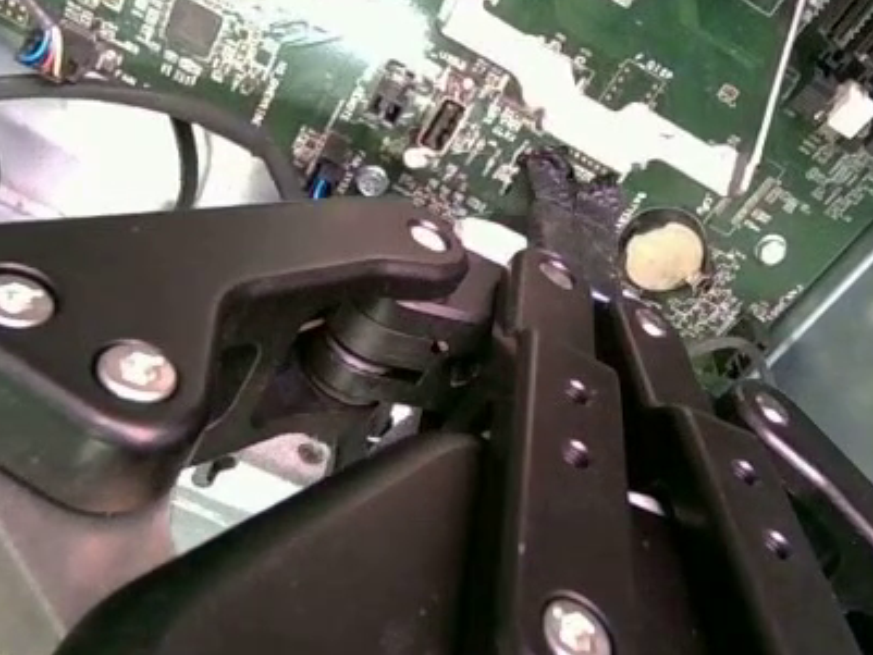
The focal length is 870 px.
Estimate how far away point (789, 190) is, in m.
0.209
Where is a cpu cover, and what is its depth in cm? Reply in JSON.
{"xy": [604, 114], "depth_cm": 20.0}
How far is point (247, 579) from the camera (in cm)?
6.2
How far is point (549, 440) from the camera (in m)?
0.083
